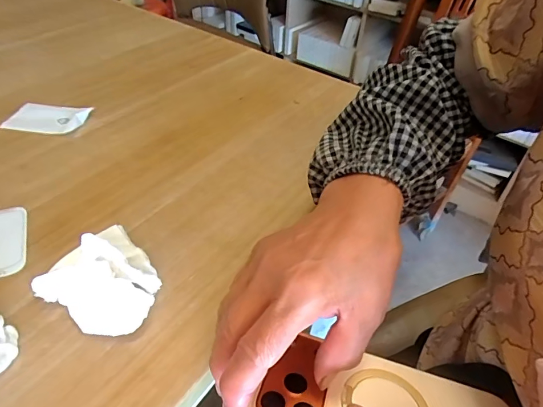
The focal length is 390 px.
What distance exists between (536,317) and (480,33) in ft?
0.655

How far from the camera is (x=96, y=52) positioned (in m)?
0.610

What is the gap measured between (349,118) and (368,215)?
0.111 metres

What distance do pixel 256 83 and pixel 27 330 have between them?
411 millimetres

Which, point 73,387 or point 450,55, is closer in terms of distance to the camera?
point 73,387

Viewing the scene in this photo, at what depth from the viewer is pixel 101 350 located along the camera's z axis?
264mm

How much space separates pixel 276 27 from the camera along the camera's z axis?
5.026 feet

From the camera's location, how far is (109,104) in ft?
1.626

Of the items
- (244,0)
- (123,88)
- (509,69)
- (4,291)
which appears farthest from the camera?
(244,0)

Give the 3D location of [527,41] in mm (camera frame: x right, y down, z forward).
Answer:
(168, -106, 248)

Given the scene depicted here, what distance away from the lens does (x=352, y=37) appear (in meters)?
1.354

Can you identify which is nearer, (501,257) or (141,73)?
(501,257)

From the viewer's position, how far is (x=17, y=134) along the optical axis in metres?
0.444

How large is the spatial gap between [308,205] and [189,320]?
0.156 m

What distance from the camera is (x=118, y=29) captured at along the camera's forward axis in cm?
67.2

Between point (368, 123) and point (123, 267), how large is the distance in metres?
0.210

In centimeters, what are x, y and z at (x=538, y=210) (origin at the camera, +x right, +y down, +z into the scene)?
(14.5, 0.4, 20.6)

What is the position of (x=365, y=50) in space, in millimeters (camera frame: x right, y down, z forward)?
(336, -543, 1360)

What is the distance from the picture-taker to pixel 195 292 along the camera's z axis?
302 mm

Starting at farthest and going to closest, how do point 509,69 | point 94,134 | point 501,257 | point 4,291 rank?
point 94,134 > point 4,291 > point 509,69 > point 501,257

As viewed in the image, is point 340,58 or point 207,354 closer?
point 207,354

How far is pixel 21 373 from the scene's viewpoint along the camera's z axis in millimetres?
252

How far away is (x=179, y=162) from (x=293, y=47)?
1321 mm
